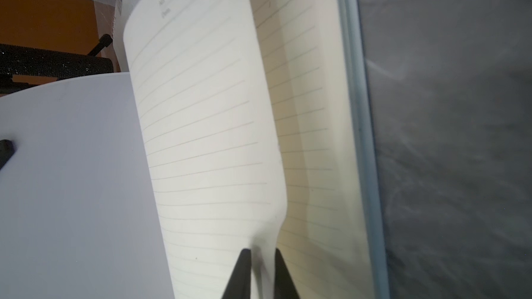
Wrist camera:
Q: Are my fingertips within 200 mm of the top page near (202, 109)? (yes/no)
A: yes
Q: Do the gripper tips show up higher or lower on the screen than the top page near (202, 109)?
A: lower
